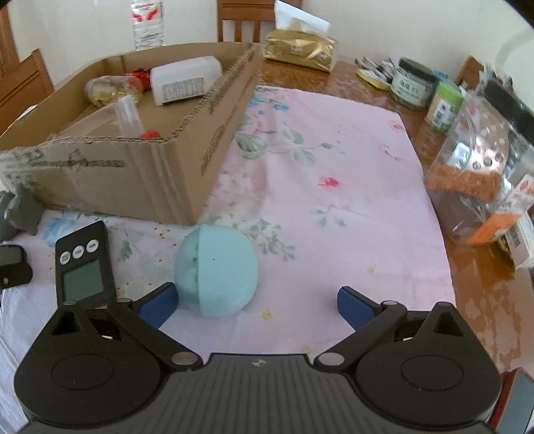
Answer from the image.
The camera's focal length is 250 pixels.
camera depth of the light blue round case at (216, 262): 4.9 in.
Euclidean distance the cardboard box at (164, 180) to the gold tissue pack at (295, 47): 15.4 in.
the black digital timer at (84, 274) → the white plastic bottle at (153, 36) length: 18.7 in.
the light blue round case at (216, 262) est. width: 1.8 in.
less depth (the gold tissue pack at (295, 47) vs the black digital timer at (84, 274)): The black digital timer.
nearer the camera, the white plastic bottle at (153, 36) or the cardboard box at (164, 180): The cardboard box.
